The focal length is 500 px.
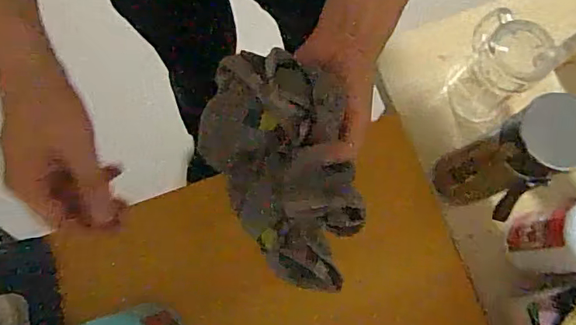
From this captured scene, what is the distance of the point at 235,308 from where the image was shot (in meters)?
0.661

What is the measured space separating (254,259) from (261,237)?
0.946 feet

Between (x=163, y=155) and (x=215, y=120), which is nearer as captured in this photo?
(x=215, y=120)

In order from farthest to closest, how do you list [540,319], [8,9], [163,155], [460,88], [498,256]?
[163,155] > [460,88] > [498,256] > [540,319] > [8,9]

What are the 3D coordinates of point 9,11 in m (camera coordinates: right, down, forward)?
(-0.207, -0.113, 0.372)

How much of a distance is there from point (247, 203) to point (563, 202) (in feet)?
1.541

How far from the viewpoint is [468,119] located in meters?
0.663

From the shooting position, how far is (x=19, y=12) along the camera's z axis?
14.82 inches

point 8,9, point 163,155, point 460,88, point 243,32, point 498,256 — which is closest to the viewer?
point 8,9

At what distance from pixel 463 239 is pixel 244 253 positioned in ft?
0.951

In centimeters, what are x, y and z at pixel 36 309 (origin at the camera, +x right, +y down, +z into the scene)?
(-28.5, 16.7, 56.8)

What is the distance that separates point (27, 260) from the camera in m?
0.584

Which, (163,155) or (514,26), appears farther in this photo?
(163,155)

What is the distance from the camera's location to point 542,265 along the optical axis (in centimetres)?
55.7

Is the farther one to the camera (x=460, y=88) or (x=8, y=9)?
(x=460, y=88)

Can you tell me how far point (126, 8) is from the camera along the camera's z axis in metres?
0.754

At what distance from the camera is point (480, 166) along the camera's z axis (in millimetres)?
539

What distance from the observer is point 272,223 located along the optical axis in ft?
1.344

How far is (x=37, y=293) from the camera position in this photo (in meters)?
0.574

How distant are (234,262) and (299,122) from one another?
0.349m

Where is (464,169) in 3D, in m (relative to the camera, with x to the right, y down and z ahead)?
(0.199, 0.007, 0.563)

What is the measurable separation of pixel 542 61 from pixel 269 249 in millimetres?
382

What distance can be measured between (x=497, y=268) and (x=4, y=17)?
1.836 feet
